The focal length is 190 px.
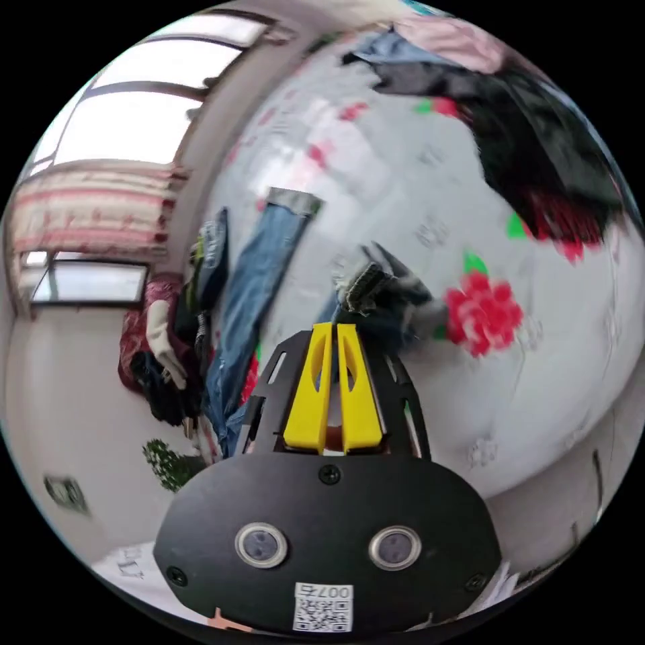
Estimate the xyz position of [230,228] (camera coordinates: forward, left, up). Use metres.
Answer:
(0.592, 0.345, 0.369)

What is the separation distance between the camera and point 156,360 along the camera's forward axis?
692 millimetres

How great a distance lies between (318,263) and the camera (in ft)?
0.916

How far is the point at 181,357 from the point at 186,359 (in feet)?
0.103

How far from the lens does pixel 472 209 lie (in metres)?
0.133

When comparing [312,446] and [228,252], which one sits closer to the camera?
[312,446]

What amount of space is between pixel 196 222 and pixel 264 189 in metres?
1.288

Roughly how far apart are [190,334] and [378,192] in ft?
2.684

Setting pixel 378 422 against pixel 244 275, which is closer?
pixel 378 422

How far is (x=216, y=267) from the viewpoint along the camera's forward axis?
0.525 meters

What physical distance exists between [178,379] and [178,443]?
100.8cm

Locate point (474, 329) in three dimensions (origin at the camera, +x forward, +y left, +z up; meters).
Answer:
(0.143, -0.140, -0.001)

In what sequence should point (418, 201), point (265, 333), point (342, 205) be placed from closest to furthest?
1. point (418, 201)
2. point (342, 205)
3. point (265, 333)

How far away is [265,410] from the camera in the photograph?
6.9cm

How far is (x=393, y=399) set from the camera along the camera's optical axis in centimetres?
7.1

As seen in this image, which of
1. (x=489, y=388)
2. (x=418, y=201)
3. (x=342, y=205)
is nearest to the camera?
(x=489, y=388)

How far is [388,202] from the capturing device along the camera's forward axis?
199 mm

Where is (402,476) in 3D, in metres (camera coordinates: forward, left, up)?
(0.042, -0.023, -0.043)

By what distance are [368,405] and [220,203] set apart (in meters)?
1.142

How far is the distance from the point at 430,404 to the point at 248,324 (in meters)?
0.371

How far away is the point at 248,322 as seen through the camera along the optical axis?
40.0 cm

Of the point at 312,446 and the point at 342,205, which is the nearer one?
the point at 312,446

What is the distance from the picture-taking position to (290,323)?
32.2 centimetres
